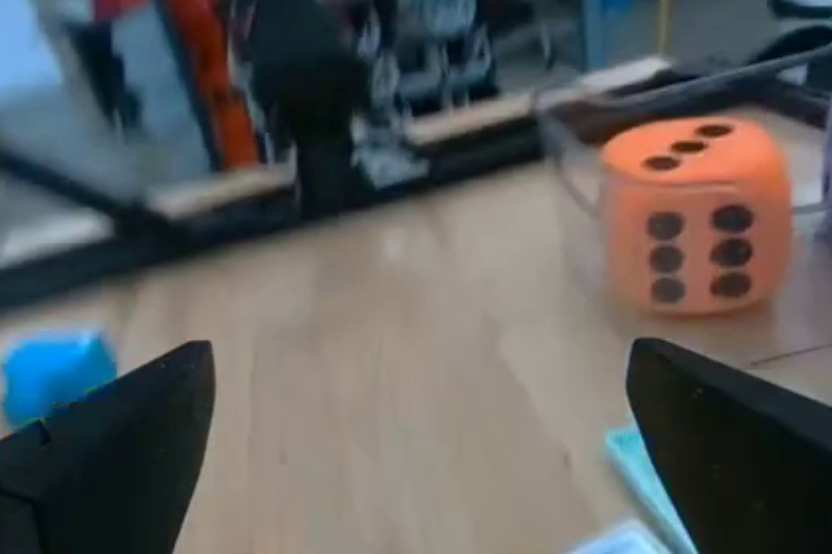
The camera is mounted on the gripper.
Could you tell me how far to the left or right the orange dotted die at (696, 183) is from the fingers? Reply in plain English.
The arm's lateral step to align the jaws with the orange dotted die at (696, 183) is 14.2 centimetres to the right.
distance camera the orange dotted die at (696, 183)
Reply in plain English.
The estimated depth of the orange dotted die at (696, 183) from the camera is 28.7 centimetres.
